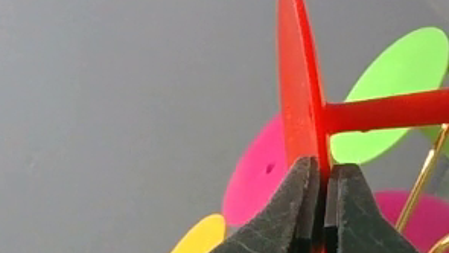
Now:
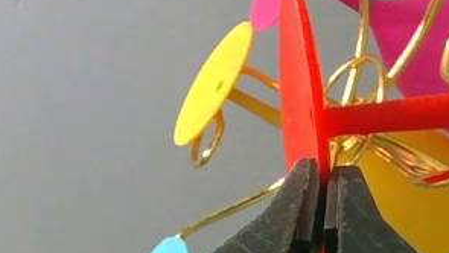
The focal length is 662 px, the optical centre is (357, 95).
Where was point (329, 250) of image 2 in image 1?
on the gripper
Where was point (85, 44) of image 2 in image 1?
[32, 218]
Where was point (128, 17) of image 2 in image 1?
[79, 192]
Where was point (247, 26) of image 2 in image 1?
[217, 220]
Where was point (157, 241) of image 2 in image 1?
out of view
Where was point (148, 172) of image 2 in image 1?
out of view
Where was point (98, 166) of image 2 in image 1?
out of view
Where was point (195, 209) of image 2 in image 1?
out of view
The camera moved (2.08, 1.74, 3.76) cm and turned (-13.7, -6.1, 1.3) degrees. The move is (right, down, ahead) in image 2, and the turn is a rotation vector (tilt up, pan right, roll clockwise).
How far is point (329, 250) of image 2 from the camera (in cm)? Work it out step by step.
In image 1: it moves with the camera, so can't triangulate
Depth: about 9.8 cm
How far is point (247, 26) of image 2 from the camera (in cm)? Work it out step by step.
In image 1: (217, 220)
Lens distortion: small
With the camera's turn undone = (217, 220) rotated by (13.7, 6.1, -1.3) degrees = (292, 62)
Parallax in x = 292 - 247 = 45 px
Pixels from centre = 292 - 357 = -65 px
Depth = (focal length * move right - pixels from centre * move ahead) / parallax = (662 * 2.08 - (-65) * 3.76) / 45 = (1376.96 - (-244.4)) / 45 = 1621.36 / 45 = 36.0 cm
